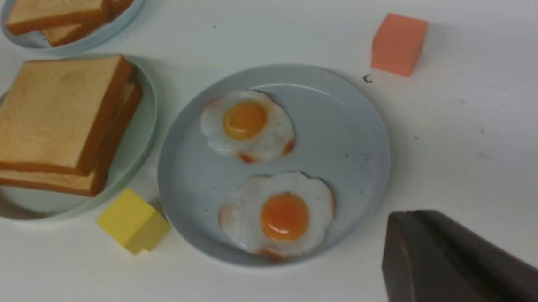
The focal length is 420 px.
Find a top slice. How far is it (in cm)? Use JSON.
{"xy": [44, 136], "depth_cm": 36.5}
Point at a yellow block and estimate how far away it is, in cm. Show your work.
Position in the image: (130, 220)
Edge pixels: (111, 203), (156, 243)
Size in the image = sqrt((156 - 111)**2 + (243 - 203)**2) = 60 px
Actual size ~ 4.7 cm
Depth = focal length * actual size / size in the image = 420 * 4.7 / 60 = 32.9 cm
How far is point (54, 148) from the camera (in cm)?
35.5
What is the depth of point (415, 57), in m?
0.365
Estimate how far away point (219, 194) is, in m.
0.348
